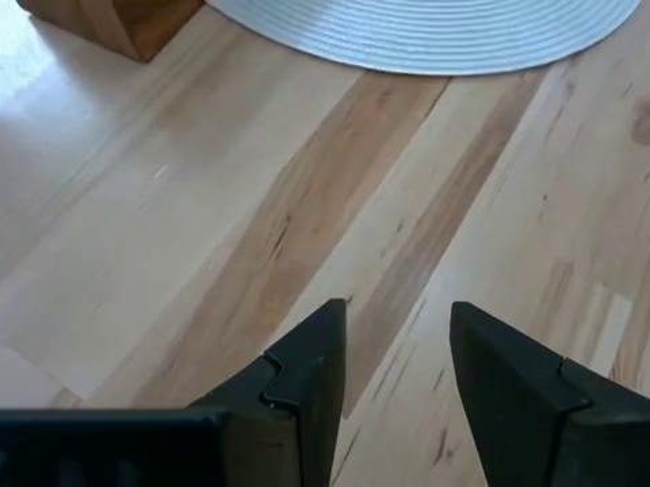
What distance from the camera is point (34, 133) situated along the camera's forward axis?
226 mm

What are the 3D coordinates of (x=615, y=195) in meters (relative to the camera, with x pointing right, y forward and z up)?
(0.151, 0.214, 0.025)

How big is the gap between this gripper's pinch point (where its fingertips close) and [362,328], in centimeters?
8.2

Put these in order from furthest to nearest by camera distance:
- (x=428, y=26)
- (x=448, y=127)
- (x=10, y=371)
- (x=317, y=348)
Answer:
(x=428, y=26), (x=448, y=127), (x=10, y=371), (x=317, y=348)

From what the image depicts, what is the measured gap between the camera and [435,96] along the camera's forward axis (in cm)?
23.7

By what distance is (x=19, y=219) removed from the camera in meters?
0.207

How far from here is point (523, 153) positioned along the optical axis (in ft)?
0.733

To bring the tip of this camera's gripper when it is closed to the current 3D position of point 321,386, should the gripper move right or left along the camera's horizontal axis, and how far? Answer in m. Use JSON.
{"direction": "left", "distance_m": 0.021}

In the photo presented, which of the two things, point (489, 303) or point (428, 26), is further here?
point (428, 26)

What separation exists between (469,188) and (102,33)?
0.674 feet

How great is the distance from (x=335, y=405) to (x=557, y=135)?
209 millimetres

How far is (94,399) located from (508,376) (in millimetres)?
164

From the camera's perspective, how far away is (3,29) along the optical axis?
0.252 m

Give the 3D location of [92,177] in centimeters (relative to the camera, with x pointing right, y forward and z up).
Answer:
(-10.8, 21.6, 3.1)

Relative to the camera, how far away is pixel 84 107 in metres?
0.232

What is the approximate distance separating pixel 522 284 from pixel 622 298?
0.160 feet

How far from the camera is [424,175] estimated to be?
0.218 m

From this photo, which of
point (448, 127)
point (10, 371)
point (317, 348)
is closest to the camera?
point (317, 348)

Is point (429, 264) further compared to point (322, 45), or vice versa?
point (322, 45)

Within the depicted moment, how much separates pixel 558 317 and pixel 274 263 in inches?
5.16

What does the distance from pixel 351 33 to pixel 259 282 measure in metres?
0.156

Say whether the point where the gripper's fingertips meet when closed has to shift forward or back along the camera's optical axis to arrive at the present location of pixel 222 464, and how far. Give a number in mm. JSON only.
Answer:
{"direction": "back", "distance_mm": 72}

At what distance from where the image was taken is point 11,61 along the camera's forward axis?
243 millimetres

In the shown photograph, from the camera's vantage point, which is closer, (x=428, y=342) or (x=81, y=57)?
(x=428, y=342)

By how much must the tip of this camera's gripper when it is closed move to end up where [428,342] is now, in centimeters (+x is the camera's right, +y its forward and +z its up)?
(2.4, 7.7, -2.3)

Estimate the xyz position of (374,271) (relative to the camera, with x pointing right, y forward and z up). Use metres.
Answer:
(0.023, 0.198, -0.013)

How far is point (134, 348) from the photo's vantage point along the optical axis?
0.185 meters
